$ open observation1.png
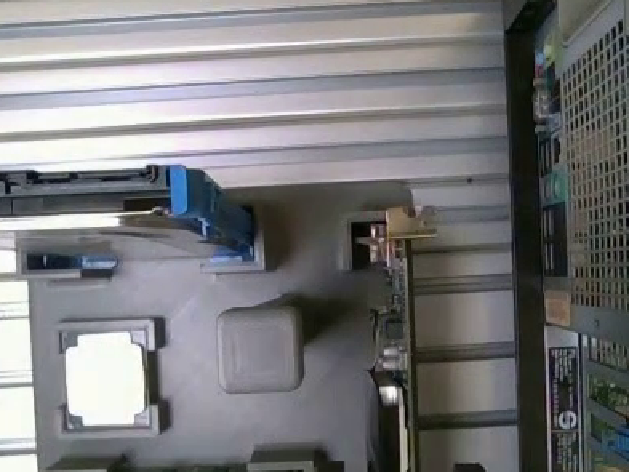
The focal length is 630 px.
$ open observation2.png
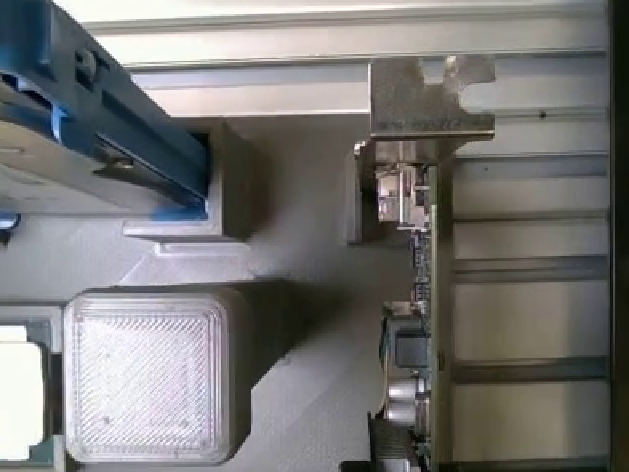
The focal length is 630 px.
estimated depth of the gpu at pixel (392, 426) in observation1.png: 275 millimeters
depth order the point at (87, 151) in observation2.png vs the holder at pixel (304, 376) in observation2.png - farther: the holder at pixel (304, 376) in observation2.png
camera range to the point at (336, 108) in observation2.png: 249 millimeters
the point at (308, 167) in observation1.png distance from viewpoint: 368 millimeters
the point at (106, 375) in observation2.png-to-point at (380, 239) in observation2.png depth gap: 121 millimeters
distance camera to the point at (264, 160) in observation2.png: 246 millimeters
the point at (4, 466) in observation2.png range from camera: 232 millimeters
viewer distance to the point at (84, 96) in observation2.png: 118 millimeters
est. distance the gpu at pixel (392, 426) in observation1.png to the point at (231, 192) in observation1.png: 165 millimeters
